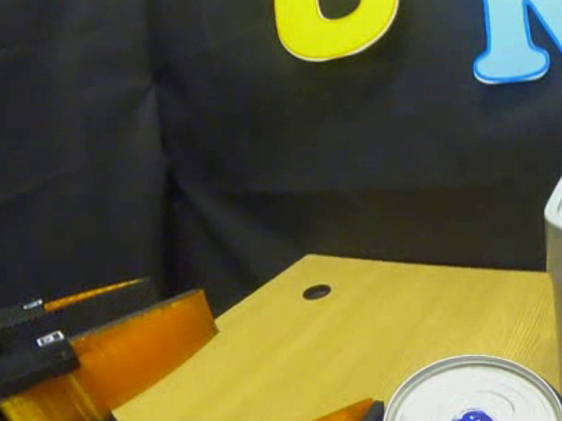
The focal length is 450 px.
1. Tell me how far into the scene pixel 249,104 sits, measured from the camera. In cm, please.
88.7cm.
2. Tell me how far into the scene pixel 228,289 sits, measured from the camera. In cm, please.
105.4cm.
3. Tell me how far into the scene pixel 336,235 sits, measured from the camera. In cm, please.
86.8cm.
4. Tell me how far into the scene pixel 351,47 sits, measured from the camera. In cm, please.
67.7cm.
5. Tell me how far into the scene pixel 486,367 sits, measured from the camera. In cm, please.
13.3cm.
